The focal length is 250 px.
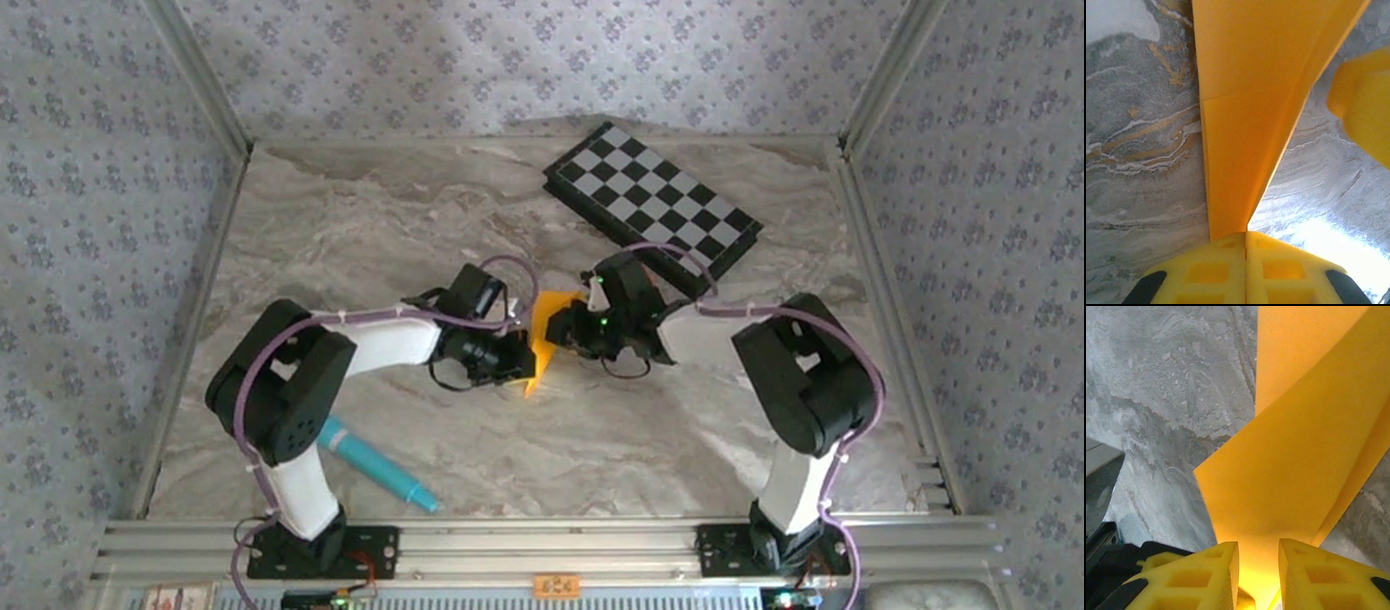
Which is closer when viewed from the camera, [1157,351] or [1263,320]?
[1263,320]

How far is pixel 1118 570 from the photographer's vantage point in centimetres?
12.6

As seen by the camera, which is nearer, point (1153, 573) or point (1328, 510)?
point (1153, 573)

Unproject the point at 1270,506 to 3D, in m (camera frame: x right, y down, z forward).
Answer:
(0.013, 0.020, 0.099)

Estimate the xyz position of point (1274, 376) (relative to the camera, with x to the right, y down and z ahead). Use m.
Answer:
(0.016, -0.035, 0.106)

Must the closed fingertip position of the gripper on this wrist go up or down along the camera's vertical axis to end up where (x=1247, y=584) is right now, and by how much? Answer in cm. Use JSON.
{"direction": "down", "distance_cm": 2.8}

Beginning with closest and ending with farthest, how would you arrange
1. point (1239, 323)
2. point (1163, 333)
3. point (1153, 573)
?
point (1153, 573) → point (1239, 323) → point (1163, 333)

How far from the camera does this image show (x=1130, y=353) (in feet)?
0.823

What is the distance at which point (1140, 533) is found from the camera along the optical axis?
30.6 cm

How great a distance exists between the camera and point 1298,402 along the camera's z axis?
8.8 centimetres

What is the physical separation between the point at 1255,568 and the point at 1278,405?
0.073 meters

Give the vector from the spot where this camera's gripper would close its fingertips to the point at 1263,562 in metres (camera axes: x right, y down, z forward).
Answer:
(0.003, 0.011, 0.017)

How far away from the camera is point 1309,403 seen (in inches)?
3.34

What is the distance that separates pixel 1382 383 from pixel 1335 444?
23mm

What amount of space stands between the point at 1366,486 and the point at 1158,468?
18.9 centimetres

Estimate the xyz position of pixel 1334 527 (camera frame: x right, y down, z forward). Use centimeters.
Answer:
(4.0, 2.9, 9.9)

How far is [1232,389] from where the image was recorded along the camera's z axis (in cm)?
13.6

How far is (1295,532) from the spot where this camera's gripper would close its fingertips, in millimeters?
18

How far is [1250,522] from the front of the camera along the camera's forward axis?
0.344 ft

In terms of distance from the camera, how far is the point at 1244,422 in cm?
13.3

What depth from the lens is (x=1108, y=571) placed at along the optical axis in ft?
0.413

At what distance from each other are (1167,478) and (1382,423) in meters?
0.183

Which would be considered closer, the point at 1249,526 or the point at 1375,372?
the point at 1375,372

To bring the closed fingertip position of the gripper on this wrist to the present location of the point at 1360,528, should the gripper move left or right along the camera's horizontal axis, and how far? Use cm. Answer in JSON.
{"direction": "right", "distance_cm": 3.8}

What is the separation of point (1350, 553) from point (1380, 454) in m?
0.042

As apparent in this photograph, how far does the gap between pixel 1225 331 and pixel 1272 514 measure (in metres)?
0.100

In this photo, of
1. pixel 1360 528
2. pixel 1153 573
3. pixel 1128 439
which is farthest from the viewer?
pixel 1128 439
